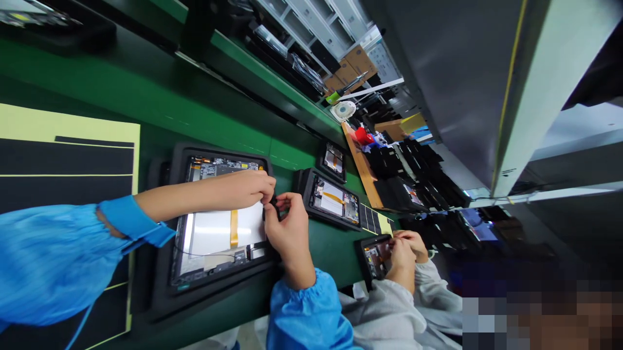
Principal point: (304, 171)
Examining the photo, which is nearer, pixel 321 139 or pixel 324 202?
pixel 324 202

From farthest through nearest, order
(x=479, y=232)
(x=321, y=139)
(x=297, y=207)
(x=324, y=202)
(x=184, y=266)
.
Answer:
1. (x=479, y=232)
2. (x=321, y=139)
3. (x=324, y=202)
4. (x=297, y=207)
5. (x=184, y=266)

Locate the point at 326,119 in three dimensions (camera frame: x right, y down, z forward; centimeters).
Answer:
(13.7, -43.0, 93.8)

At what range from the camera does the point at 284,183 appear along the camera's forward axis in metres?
0.383

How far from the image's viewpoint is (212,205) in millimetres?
171

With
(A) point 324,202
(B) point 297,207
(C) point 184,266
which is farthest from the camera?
(A) point 324,202

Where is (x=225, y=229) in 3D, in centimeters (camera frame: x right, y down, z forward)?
(-10.9, 10.5, 20.8)

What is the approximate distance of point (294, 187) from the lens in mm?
376

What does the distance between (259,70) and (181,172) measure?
69.7 cm

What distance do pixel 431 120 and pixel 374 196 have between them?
813 millimetres

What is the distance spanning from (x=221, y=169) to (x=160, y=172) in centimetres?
7.3

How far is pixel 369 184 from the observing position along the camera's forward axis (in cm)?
69.9

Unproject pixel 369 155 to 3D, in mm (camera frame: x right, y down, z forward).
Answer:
(374, -122, 870)

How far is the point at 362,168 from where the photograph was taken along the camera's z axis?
2.521 feet

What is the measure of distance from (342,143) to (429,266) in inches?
32.10

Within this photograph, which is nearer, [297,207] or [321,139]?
[297,207]

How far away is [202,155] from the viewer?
0.235 metres

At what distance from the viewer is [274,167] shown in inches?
15.39

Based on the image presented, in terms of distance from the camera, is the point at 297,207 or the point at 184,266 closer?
the point at 184,266

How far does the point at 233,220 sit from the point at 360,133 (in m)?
1.038

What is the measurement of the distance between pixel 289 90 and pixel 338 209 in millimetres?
748

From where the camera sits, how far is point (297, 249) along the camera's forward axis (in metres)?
0.216

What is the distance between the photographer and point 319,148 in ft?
2.003
